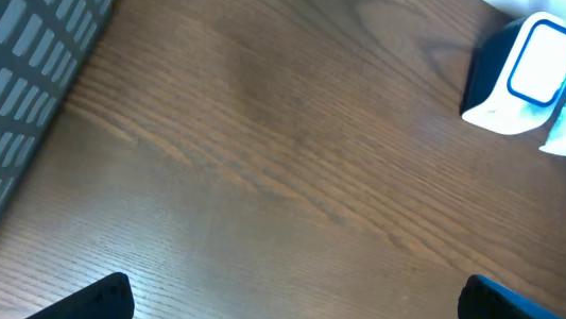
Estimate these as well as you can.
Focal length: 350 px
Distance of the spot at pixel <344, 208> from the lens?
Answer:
15.7 in
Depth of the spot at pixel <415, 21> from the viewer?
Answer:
17.2 in
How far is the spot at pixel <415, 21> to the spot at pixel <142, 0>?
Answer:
12.7 in
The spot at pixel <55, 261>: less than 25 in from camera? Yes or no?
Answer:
yes
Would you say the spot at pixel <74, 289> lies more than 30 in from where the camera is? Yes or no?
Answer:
no
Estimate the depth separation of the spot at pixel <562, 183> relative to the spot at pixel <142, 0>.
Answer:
4.6 in
